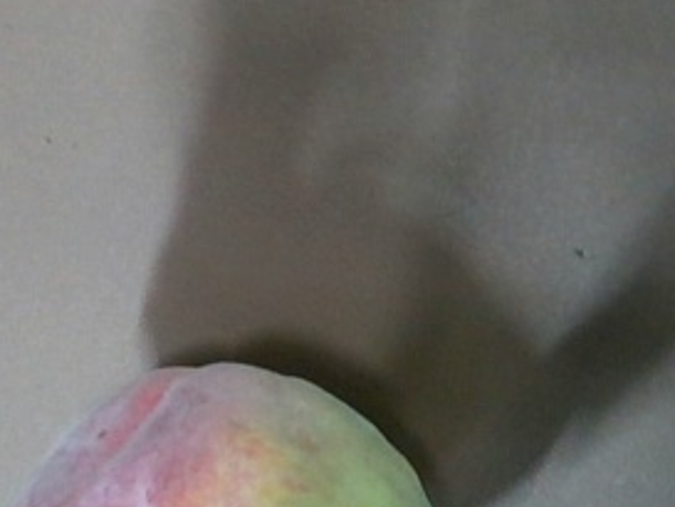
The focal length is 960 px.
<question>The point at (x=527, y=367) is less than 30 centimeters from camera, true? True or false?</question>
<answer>true</answer>
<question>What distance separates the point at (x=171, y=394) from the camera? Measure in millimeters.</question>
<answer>Maybe 147 millimeters.</answer>
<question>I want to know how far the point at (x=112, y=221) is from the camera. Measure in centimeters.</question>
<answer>About 17.1 centimeters.</answer>
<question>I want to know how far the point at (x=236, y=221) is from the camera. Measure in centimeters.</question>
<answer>Maybe 16.3 centimeters.</answer>
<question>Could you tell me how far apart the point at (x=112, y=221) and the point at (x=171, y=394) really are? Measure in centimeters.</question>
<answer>The distance is about 4.0 centimeters.</answer>
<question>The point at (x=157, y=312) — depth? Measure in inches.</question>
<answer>Roughly 7.0 inches from the viewpoint.</answer>
